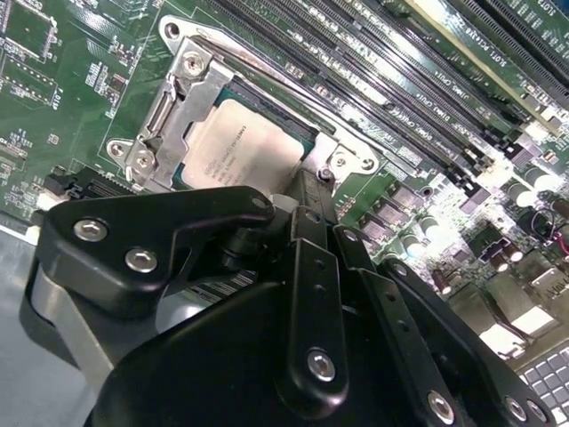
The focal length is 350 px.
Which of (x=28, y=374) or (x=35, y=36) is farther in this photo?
(x=28, y=374)

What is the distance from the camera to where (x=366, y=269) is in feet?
0.36

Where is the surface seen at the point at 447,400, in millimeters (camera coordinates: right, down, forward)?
(32, 37, 69)

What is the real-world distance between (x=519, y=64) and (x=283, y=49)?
0.297 feet

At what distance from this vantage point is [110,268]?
2.64 inches

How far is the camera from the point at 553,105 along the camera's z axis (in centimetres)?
14.1

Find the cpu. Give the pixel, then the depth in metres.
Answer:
[242, 147], 0.145 metres

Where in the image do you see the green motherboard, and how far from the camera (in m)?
(71, 98), 0.144 m

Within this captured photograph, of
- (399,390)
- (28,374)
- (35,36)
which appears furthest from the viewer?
(28,374)

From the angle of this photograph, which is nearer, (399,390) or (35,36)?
(399,390)

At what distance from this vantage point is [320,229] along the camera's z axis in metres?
0.12

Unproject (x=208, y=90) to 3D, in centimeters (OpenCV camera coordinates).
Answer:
(-2.9, -4.6, 13.4)

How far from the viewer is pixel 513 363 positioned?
17.5cm

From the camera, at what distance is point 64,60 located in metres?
0.14

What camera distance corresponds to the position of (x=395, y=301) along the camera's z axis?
0.09 m

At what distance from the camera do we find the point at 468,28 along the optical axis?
0.419 ft

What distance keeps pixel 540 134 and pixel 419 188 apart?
0.164 ft

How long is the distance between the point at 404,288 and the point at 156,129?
11.2cm

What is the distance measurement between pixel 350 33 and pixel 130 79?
3.45 inches
